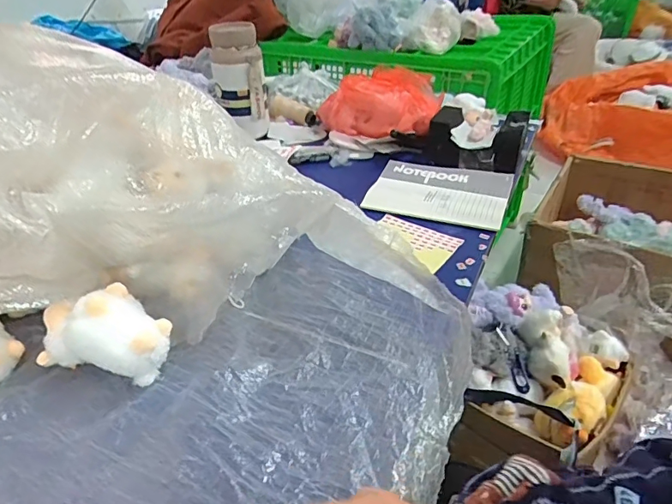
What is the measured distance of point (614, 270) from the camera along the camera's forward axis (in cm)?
78.5

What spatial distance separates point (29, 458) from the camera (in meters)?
0.384

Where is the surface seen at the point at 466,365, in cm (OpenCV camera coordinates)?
(11.9, 10.4, 43.5)

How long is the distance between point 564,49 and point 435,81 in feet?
5.645

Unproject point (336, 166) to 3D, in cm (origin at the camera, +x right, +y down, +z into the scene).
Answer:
(0.1, -14.9, 83.1)

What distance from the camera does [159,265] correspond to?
1.621 feet

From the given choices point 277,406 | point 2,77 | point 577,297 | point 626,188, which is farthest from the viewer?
point 626,188

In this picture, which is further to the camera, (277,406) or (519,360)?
(519,360)

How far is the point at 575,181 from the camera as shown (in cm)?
143.1

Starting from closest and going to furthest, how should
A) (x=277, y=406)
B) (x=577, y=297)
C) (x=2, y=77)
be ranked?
1. (x=277, y=406)
2. (x=2, y=77)
3. (x=577, y=297)

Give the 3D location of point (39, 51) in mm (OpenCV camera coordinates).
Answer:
(-367, -249, 591)

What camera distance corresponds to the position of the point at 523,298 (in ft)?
2.916

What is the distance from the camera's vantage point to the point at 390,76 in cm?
88.4

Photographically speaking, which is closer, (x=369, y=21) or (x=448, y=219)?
(x=448, y=219)

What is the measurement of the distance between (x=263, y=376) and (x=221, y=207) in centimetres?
16.1

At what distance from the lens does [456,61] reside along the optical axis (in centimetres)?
103.1

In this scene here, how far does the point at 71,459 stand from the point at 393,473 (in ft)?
0.841

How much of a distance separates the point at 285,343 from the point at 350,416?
0.345 feet

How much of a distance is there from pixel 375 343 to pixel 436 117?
500 mm

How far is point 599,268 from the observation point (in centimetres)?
79.7

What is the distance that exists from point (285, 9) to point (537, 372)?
1072mm

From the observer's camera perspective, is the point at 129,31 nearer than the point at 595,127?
No

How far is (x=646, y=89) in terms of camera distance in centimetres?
216.0
